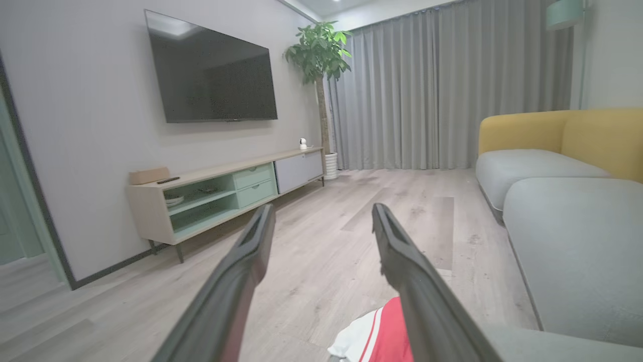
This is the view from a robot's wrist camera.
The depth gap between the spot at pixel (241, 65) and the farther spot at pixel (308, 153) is 52 cm.
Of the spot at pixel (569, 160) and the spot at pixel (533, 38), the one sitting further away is the spot at pixel (533, 38).
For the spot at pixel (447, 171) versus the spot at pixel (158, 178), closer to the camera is the spot at pixel (158, 178).
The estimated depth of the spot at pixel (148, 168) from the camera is 168 cm.
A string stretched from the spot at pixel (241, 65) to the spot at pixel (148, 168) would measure 121 cm.
